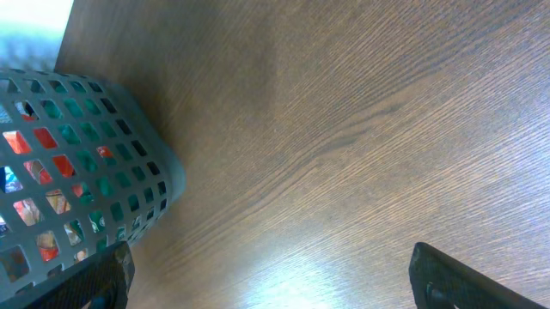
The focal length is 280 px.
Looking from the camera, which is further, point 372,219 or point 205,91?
point 205,91

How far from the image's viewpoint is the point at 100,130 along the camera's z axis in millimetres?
334

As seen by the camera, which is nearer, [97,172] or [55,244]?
[55,244]

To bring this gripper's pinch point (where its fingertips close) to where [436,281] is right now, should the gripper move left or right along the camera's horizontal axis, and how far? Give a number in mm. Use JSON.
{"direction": "right", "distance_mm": 48}

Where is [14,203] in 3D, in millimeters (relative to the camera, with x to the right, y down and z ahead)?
(-211, 41, 226)

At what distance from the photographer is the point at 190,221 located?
0.435 metres

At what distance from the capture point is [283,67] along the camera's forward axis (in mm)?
296

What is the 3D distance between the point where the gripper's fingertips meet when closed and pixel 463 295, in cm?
5.5

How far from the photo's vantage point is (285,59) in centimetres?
29.2

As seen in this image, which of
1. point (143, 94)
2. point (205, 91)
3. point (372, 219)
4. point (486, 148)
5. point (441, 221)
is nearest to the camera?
point (486, 148)

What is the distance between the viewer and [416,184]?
0.874 ft

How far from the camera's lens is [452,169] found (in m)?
0.249

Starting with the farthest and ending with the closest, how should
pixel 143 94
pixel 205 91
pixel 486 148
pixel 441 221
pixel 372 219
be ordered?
pixel 143 94
pixel 205 91
pixel 372 219
pixel 441 221
pixel 486 148

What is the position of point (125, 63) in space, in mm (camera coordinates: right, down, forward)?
(-216, -133, 406)

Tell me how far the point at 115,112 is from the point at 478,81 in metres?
0.403

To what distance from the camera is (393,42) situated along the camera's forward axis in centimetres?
24.3

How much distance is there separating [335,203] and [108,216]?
0.241 metres

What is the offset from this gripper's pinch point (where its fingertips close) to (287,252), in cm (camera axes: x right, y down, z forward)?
(2.0, 9.5, 26.7)

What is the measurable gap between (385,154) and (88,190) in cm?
30.0

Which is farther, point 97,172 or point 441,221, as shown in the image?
point 97,172

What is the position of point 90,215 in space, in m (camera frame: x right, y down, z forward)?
(-0.179, 0.061, 0.272)

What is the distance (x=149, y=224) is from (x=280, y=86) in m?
0.252

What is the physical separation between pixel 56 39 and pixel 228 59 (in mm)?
347

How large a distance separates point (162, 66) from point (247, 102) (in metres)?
0.139

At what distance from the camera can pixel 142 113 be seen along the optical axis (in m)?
0.413

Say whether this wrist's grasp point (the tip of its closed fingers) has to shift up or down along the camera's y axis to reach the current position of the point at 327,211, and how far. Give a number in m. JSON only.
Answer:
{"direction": "down", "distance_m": 0.032}

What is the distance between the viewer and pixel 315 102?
29.0 centimetres
